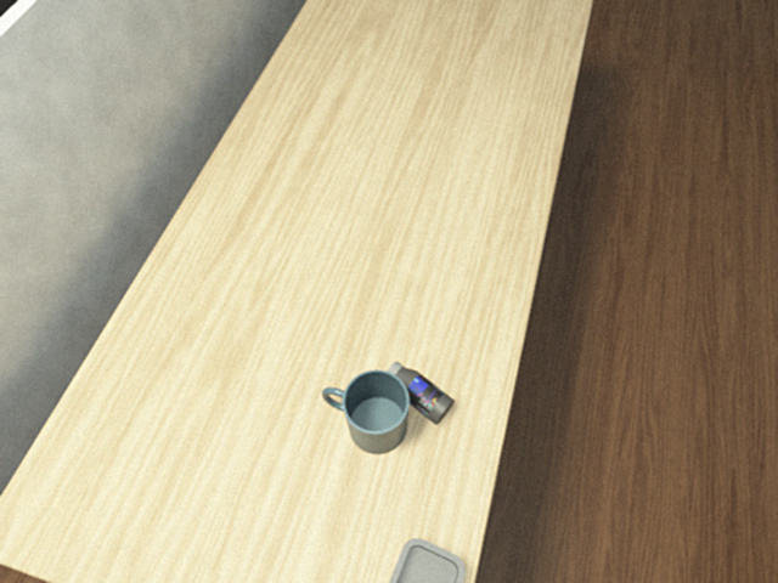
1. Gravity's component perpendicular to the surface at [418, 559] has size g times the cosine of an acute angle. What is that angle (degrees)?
0
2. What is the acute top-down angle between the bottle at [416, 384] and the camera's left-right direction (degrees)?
41
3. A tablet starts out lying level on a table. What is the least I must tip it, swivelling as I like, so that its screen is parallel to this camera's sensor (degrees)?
30
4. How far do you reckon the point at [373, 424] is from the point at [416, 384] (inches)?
3
